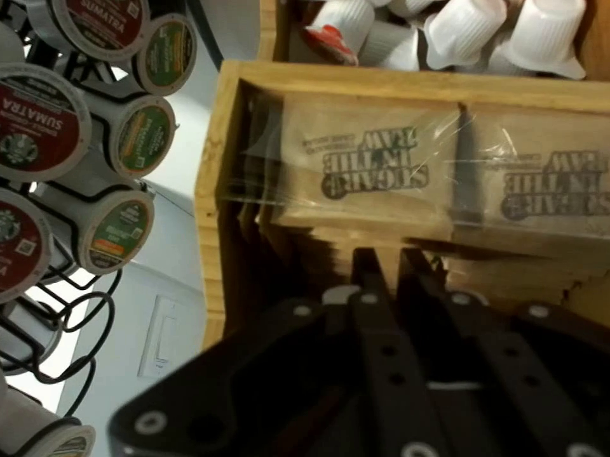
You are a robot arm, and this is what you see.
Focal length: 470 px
closer to camera: the spot at 504,38 or the spot at 288,99?
1) the spot at 504,38 2) the spot at 288,99
Answer: 2) the spot at 288,99
Tell me how far into the scene the spot at 412,391 sits, measured from the camera.
1) 8.4 centimetres 2) 13.5 centimetres 3) 21.6 centimetres 4) 5.2 centimetres
Answer: 1) 8.4 centimetres
Estimate how far from the lens the spot at 426,220 is.
1) 8.1 centimetres 2) 31.5 centimetres 3) 62.0 centimetres 4) 16.0 centimetres
Answer: 4) 16.0 centimetres
